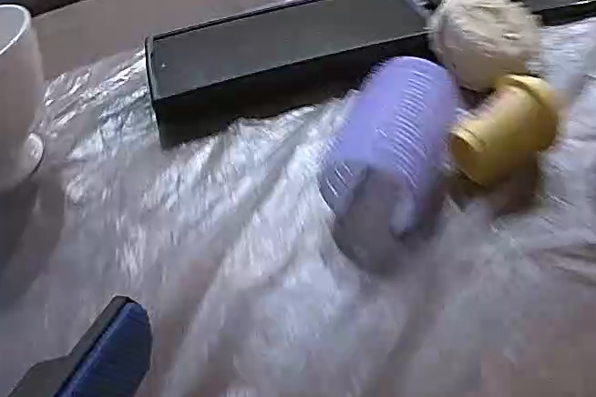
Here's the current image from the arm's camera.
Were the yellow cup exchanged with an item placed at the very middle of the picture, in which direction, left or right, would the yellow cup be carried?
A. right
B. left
B
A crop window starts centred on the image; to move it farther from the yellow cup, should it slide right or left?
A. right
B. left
B
